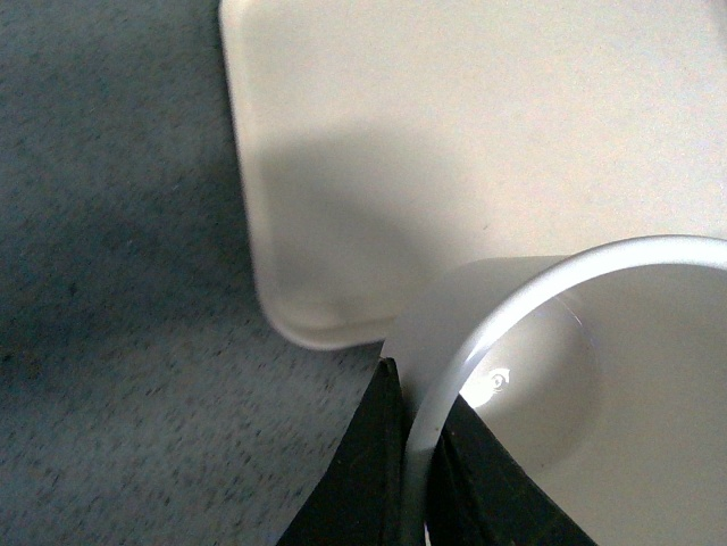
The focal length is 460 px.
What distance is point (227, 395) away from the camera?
0.680ft

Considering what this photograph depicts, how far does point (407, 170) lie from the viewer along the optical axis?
0.772 ft

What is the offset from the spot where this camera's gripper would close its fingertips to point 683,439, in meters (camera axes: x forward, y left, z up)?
(0.025, -0.082, -0.024)

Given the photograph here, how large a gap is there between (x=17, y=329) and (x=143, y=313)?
5.7 centimetres

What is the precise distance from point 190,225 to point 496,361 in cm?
15.6

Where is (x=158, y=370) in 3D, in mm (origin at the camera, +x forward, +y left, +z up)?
(208, 94, -42)

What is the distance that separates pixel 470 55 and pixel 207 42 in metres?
0.146

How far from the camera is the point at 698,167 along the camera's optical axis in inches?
9.65

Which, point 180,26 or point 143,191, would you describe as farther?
point 180,26

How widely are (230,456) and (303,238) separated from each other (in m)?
0.106

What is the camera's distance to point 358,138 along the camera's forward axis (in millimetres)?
238

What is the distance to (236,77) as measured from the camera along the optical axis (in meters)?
0.237

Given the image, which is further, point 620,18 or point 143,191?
point 620,18

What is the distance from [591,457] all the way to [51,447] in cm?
21.9

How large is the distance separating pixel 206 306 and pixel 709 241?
194mm

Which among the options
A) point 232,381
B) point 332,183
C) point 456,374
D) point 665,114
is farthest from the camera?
point 665,114

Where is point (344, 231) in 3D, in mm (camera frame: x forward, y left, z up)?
(226, 9, 24)

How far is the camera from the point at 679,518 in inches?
4.69

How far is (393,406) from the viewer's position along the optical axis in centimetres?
8.1

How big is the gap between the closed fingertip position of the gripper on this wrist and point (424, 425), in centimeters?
2.7

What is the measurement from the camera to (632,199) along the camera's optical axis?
23.8 cm

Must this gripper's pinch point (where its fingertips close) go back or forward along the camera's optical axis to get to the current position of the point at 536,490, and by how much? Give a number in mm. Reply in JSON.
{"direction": "back", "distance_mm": 37}

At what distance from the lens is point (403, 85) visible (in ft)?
0.808

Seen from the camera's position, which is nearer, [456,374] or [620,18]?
[456,374]

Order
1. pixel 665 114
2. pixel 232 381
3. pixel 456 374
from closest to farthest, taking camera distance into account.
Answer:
pixel 456 374, pixel 232 381, pixel 665 114

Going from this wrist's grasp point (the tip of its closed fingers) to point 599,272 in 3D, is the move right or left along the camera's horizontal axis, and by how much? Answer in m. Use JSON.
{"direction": "right", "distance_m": 0.029}

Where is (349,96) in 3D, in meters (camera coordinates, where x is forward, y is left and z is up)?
(0.243, 0.007, 0.099)
